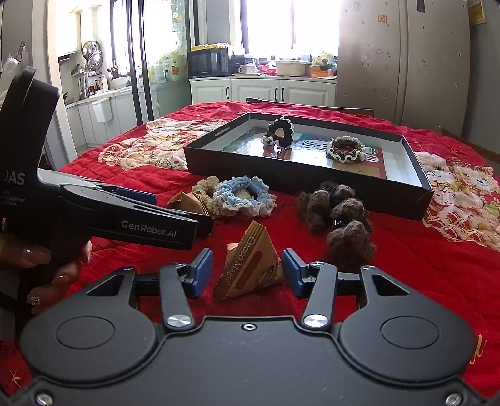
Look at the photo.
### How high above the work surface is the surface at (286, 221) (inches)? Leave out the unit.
0.0

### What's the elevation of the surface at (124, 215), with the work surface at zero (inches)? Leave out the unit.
3.2

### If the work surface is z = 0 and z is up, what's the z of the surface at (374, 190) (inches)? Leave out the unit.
1.0

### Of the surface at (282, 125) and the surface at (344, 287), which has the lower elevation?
surface at (282, 125)

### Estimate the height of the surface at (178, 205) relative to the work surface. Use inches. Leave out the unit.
1.3

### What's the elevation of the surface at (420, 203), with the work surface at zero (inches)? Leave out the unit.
0.9

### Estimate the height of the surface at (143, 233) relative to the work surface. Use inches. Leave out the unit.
2.7

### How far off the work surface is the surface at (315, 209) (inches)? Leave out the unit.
0.9

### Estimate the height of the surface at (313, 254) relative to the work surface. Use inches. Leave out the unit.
0.0

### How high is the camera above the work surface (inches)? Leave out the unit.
6.0

